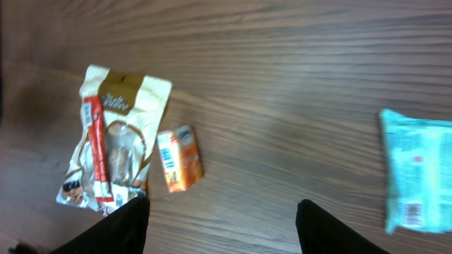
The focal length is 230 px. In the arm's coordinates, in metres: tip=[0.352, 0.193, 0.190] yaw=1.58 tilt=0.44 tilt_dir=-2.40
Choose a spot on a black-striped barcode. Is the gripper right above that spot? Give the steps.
Black-striped barcode: at (413, 208)
Where the gripper would land: (273, 139)
Gap right in the image ≈ 0.140 m
Gap up in the image ≈ -0.057 m
Image right, in the arm's axes = (cos(yaw), sin(yaw)) = (cos(1.58), sin(1.58)) = (-0.009, 1.000)
Image up, in the arm's axes = (-sin(yaw), cos(yaw)) = (-1.000, -0.009)
Move = gap right · image right + gap up · image up = 0.140 · (-0.009, 1.000) + (-0.057) · (-1.000, -0.009) = (0.056, 0.141) m
Goal = tip + move = (0.352, 0.193) + (0.056, 0.141) = (0.408, 0.334) m
Length of the move = √(0.056² + 0.141²) = 0.152 m
Lined up (within 0.02 m)? 0.152 ≥ 0.02, so no
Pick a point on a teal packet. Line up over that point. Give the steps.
Teal packet: at (417, 137)
Where the gripper would land: (273, 139)
Gap right in the image ≈ 0.135 m
Gap up in the image ≈ 0.013 m
Image right, in the arm's axes = (cos(yaw), sin(yaw)) = (cos(1.58), sin(1.58)) = (-0.009, 1.000)
Image up, in the arm's axes = (-sin(yaw), cos(yaw)) = (-1.000, -0.009)
Move = gap right · image right + gap up · image up = 0.135 · (-0.009, 1.000) + 0.013 · (-1.000, -0.009) = (-0.014, 0.135) m
Goal = tip + move = (0.352, 0.193) + (-0.014, 0.135) = (0.338, 0.328) m
Length of the move = √((-0.014)² + 0.135²) = 0.136 m
Lined up already (within 0.02 m)? 0.136 ≥ 0.02, so no
